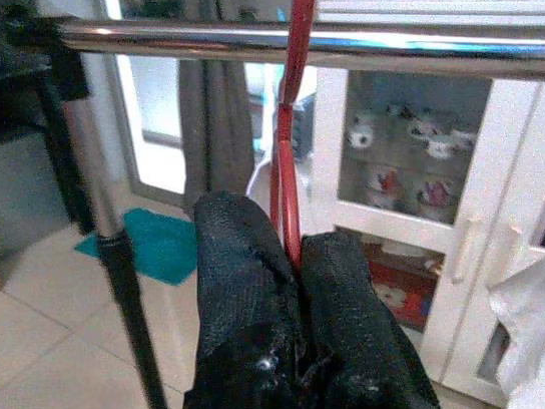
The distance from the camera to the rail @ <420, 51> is 17.8 cm.
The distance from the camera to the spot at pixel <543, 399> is 34.9 cm.
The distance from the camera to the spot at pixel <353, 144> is 83.7 cm.
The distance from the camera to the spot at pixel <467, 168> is 79.6 cm.
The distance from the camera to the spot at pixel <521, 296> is 37.4 cm.
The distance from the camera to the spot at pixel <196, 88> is 117.0 cm.
